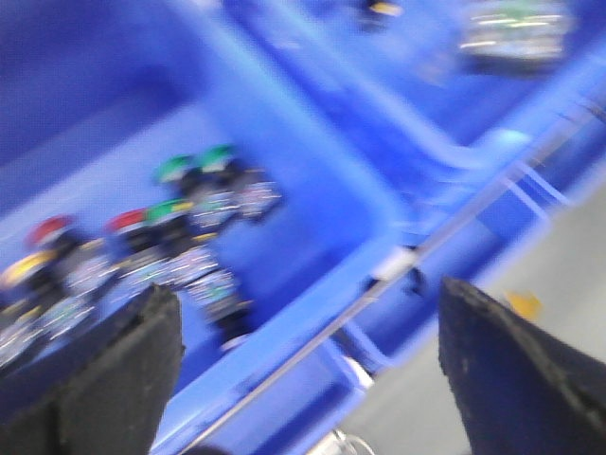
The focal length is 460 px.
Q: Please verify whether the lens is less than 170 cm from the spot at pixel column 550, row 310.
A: Yes
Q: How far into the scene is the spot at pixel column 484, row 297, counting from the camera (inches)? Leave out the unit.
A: 3.8
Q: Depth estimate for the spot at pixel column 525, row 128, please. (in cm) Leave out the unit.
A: 30.1
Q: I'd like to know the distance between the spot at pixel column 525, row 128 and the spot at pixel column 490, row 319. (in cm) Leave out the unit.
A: 24.9
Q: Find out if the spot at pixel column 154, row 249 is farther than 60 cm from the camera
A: No
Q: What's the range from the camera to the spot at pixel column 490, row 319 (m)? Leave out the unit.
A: 0.088
